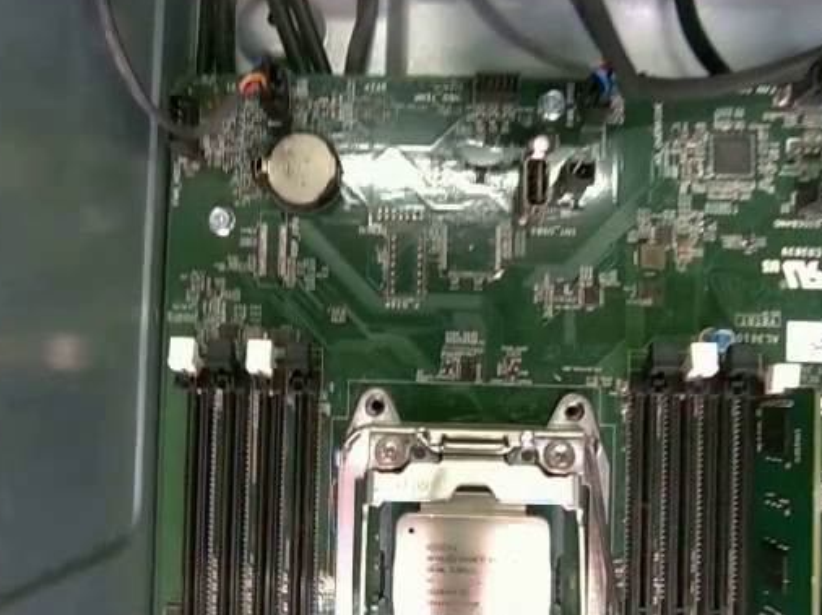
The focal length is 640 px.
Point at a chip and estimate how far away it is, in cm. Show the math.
Location: (733, 150)
Endpoints: (732, 135), (732, 176)
Apparent size = 176 - 135 = 41 px
Real size ~ 1.2 cm
Distance from the camera = focal length * real size / apparent size = 640 * 1.2 / 41 = 18.7 cm
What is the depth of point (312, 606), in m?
0.181
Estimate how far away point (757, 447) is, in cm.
17.2
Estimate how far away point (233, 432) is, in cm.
18.1
